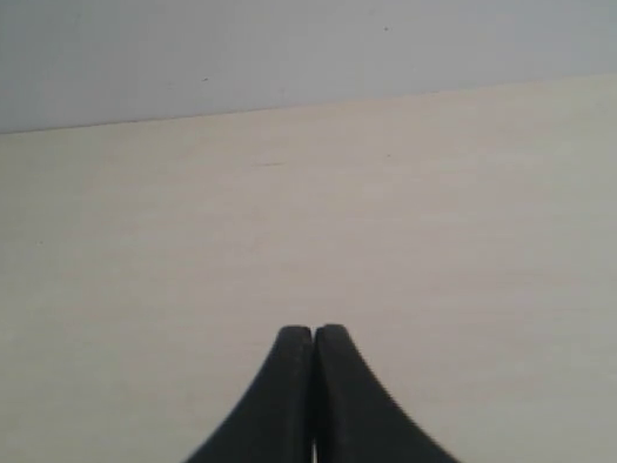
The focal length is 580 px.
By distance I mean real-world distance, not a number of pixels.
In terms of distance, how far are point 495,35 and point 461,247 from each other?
31.6 centimetres

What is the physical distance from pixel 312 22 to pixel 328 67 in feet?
0.18

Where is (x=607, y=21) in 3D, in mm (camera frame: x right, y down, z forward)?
(327, -230, 633)

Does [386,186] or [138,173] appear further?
[138,173]

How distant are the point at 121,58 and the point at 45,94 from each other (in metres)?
0.10

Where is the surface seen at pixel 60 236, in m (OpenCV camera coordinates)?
(-0.212, 0.004, 0.498)

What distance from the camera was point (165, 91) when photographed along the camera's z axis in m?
0.66

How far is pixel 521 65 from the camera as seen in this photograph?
658 millimetres

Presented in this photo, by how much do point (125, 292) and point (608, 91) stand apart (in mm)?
544

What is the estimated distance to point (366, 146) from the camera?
581mm

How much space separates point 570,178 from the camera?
1.645ft

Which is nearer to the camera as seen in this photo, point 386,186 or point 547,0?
point 386,186

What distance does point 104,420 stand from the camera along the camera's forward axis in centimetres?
34.2

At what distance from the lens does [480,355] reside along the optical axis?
35.5 cm

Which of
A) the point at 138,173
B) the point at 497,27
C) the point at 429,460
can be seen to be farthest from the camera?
the point at 497,27

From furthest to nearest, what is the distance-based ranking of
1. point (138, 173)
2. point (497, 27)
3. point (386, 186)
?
point (497, 27)
point (138, 173)
point (386, 186)

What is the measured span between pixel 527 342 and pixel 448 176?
199 mm

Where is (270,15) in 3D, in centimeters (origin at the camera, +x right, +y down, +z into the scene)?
(-4.1, -23.3, 61.7)

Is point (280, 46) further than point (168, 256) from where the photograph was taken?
Yes

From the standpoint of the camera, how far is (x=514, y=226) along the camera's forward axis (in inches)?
17.85

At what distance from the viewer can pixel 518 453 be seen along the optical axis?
0.992 ft

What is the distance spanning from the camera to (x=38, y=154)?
0.63 metres

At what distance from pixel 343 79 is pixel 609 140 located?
0.924 ft
